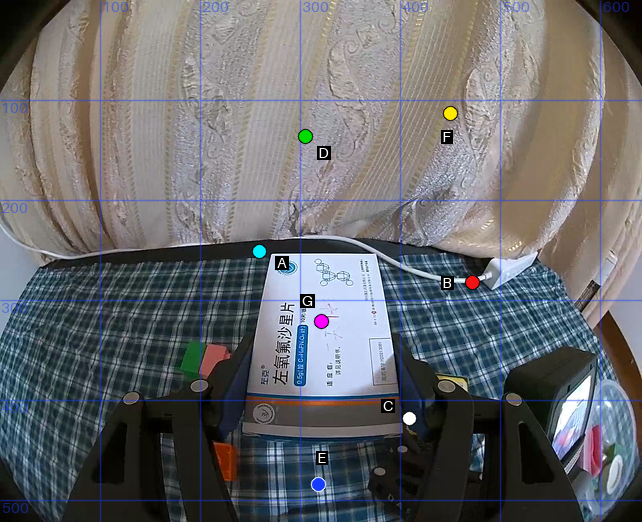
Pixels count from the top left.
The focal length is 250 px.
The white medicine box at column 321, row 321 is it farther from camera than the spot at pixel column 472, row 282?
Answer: no
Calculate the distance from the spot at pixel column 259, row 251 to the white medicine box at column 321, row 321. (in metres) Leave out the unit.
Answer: 0.263
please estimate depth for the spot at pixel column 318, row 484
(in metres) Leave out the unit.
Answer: 0.142
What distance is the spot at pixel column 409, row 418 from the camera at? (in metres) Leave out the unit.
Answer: 0.076
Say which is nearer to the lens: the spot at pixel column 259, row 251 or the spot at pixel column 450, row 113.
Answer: spot at pixel column 450, row 113
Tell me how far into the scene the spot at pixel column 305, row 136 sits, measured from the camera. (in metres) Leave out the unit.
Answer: 0.265
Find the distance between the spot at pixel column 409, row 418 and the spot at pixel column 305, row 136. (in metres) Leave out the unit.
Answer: 0.293
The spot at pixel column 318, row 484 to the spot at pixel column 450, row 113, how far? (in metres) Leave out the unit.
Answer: 0.361
